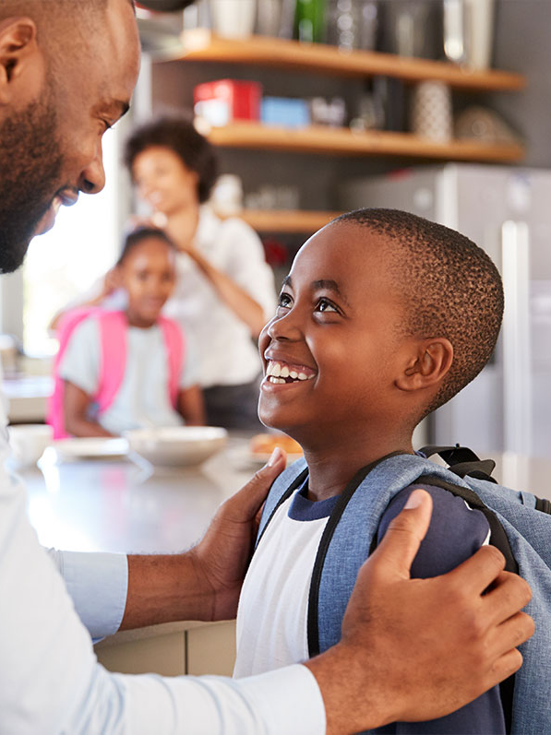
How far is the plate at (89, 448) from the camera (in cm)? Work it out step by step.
Endpoints: (51, 447), (128, 445)
True span ≈ 16.1 cm
Span in pixels = √((128 - 51)² + (447 - 445)²) = 77 px
Focal length ≈ 1040 px
Depth = focal length · true span / span in pixels = 1040 · 16.1 / 77 = 217.5 cm
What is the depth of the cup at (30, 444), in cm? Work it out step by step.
Endpoints: (24, 424), (24, 469)
True span ≈ 8.7 cm
Span in pixels = 469 - 424 = 45 px
Depth = focal length · true span / span in pixels = 1040 · 8.7 / 45 = 201.1 cm
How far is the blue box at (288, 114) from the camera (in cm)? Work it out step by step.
Endpoints: (260, 111), (310, 113)
True span ≈ 22.3 cm
Span in pixels = √((310 - 260)² + (113 - 111)²) = 50 px
Depth = focal length · true span / span in pixels = 1040 · 22.3 / 50 = 463.8 cm
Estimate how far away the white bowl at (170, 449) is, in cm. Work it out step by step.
Endpoints: (125, 438), (228, 436)
True span ≈ 19.3 cm
Span in pixels = √((228 - 125)² + (438 - 436)²) = 103 px
Depth = focal length · true span / span in pixels = 1040 · 19.3 / 103 = 194.9 cm
